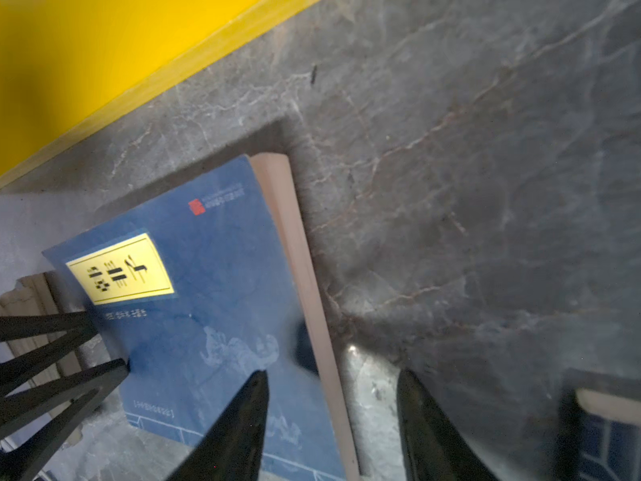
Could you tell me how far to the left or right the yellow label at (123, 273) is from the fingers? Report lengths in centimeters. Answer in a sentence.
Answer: The lateral shift required before the jaws line up with the yellow label at (123, 273) is 11.2 cm left.
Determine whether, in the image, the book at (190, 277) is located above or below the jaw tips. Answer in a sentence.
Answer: In the image, the book at (190, 277) is above the jaw tips.
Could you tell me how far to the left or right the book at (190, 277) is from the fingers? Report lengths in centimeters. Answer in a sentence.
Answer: The lateral shift required before the jaws line up with the book at (190, 277) is 6.2 cm left.
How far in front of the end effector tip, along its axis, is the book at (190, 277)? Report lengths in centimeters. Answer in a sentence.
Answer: The book at (190, 277) lies ahead of the gripper tips, along the gripper axis, by 3.9 cm.
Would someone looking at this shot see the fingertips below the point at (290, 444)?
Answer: No.
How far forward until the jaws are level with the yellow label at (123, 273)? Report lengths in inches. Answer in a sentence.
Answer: The axial distance from the jaws to the yellow label at (123, 273) is 2.4 in.
